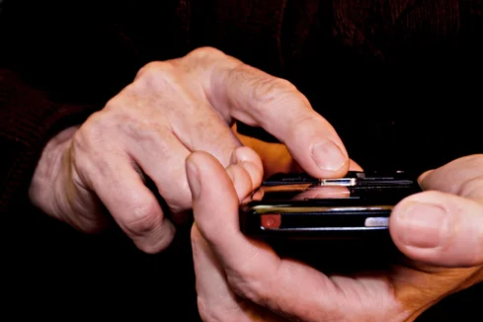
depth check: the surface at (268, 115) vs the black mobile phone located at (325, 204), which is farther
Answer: the surface at (268, 115)
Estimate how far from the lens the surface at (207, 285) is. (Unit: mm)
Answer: Close to 273 mm.
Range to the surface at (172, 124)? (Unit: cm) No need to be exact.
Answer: About 31 cm.
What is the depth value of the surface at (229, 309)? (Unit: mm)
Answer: I'd estimate 274 mm.
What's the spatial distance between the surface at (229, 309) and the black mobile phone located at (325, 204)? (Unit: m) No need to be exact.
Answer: Approximately 0.08 m.
